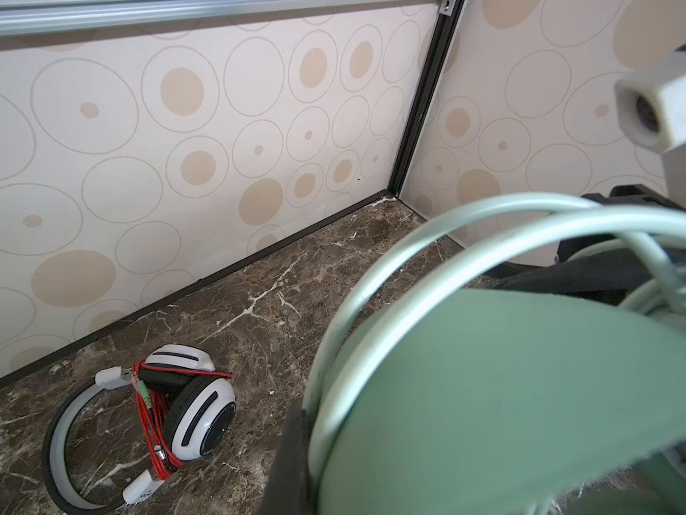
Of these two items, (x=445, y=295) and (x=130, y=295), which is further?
(x=130, y=295)

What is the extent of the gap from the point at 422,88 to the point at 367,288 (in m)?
0.75

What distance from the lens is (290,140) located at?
0.56m

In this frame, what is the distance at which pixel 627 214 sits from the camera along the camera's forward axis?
0.235 feet

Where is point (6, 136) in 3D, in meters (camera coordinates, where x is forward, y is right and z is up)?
(0.285, -0.365, 0.123)

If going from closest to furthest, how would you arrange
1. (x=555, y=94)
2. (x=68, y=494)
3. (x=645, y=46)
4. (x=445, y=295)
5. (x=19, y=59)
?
(x=445, y=295) → (x=19, y=59) → (x=68, y=494) → (x=645, y=46) → (x=555, y=94)

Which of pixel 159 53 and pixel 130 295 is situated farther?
pixel 130 295

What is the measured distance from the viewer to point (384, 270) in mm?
83

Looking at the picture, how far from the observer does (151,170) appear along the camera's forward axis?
0.41 meters

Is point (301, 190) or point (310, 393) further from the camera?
point (301, 190)

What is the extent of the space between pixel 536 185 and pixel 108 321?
86.6cm

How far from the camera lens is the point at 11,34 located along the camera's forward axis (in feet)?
0.75

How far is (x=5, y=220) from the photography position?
1.066 ft

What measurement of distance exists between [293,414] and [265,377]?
0.44 metres

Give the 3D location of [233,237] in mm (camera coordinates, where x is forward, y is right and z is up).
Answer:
(602, -232, 40)

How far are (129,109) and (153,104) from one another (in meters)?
0.03

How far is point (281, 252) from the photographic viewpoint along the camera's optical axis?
648 mm

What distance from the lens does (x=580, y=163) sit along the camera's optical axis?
1.909 ft

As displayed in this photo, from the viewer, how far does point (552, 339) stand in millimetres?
67

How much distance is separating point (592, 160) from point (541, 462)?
684 mm

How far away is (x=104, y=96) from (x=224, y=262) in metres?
0.35

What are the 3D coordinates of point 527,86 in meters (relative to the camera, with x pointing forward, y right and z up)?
(0.588, 0.339, 0.298)

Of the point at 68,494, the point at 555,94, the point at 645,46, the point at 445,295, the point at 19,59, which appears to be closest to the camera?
the point at 445,295
